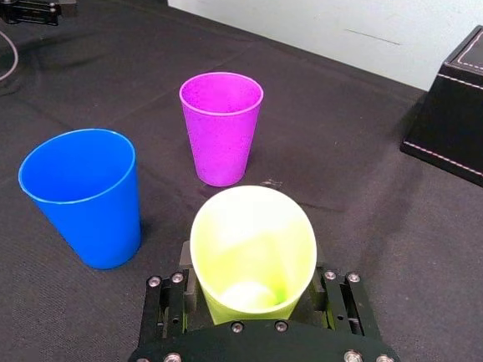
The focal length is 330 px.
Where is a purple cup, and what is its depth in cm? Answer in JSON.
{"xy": [219, 127], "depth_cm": 23.4}
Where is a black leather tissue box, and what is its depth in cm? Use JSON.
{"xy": [460, 112], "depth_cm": 27.8}
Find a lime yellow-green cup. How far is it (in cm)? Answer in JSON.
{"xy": [252, 253], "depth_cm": 19.0}
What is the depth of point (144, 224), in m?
0.26
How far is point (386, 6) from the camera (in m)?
0.63
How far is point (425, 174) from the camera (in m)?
0.31
